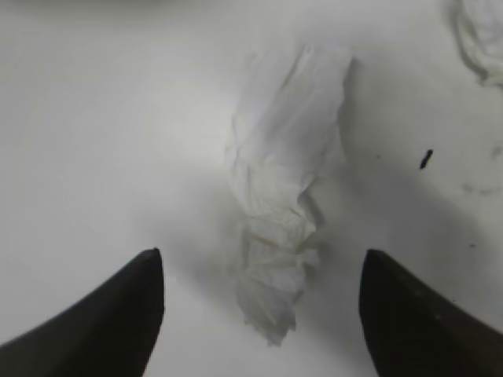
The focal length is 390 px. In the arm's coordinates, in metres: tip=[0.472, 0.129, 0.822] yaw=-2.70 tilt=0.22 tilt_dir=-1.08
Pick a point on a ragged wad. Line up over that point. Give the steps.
Ragged wad: pixel (283, 197)
Spot straight below the gripper: (258, 226)
Error right in the image ≈ 0.011 m
Error up in the image ≈ 0.014 m
Image right, in the arm's axes = (cos(yaw), sin(yaw)) = (cos(-2.70), sin(-2.70)) = (-0.904, -0.427)
Image up, in the arm's axes = (-sin(yaw), cos(yaw)) = (0.427, -0.904)
Move = error right · image right + error up · image up = 0.011 · (-0.904, -0.427) + 0.014 · (0.427, -0.904) = (-0.004, -0.017) m
Target = tip + move = (0.472, 0.129) + (-0.004, -0.017) = (0.468, 0.112) m
Distance to move = √((-0.004)² + (-0.017)²) = 0.017 m
Lined up before the move (within 0.02 m)? 0.017 < 0.02, so yes
